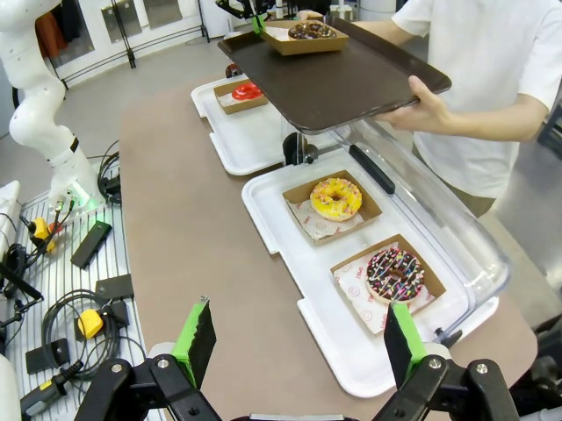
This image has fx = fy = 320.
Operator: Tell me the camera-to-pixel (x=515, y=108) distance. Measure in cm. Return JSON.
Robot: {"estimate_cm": 42.5}
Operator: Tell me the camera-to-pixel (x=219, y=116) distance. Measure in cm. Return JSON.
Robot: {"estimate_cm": 82.0}
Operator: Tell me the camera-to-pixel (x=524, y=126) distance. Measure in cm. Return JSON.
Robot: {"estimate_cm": 41.6}
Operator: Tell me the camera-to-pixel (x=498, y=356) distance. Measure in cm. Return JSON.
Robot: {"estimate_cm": 39.3}
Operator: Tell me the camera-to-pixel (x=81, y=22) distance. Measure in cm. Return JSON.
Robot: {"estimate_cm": 256.3}
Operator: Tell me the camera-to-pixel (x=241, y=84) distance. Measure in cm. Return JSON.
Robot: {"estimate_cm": 89.8}
